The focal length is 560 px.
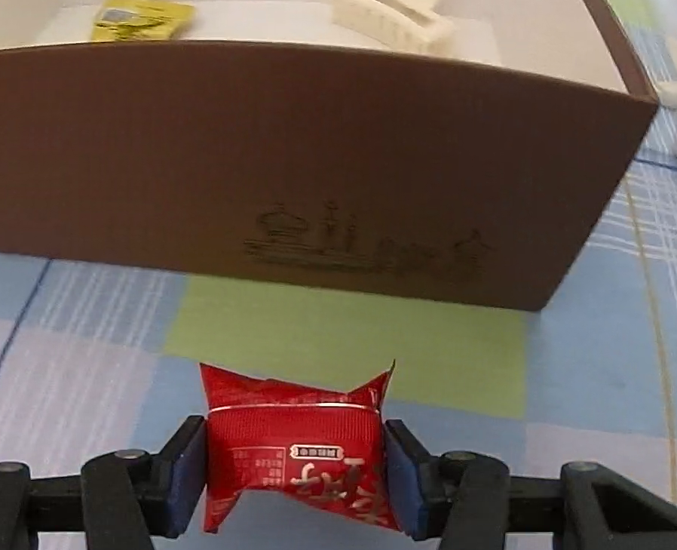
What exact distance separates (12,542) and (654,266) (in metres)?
0.286

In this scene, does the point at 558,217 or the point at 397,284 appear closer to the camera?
the point at 558,217

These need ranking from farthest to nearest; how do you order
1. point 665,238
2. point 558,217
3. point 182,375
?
point 665,238, point 182,375, point 558,217

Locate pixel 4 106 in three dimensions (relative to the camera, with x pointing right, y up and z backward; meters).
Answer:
(-0.114, 0.060, -0.164)

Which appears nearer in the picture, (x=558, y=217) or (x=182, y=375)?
(x=558, y=217)

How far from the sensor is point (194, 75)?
152mm

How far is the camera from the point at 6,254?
0.241 m

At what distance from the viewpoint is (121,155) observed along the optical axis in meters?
0.181

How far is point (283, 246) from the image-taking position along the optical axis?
0.705ft

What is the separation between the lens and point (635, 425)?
20.5 centimetres

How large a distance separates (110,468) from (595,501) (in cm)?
8.4

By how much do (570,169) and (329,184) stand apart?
0.079 meters

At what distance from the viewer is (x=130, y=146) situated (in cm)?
17.8

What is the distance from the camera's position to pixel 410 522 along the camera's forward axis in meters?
0.100

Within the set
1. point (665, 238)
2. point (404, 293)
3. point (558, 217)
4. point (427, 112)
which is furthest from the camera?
point (665, 238)

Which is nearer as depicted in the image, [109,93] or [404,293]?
[109,93]

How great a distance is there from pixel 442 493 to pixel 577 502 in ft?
0.086

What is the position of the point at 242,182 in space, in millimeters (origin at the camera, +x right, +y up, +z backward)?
(-32, 32, -188)

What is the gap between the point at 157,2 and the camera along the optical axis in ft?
1.150

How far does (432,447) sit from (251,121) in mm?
130

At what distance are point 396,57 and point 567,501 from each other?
0.114 m

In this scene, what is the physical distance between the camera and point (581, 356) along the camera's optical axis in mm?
224

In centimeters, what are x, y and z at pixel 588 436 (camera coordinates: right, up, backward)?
(10.1, -6.3, -20.3)
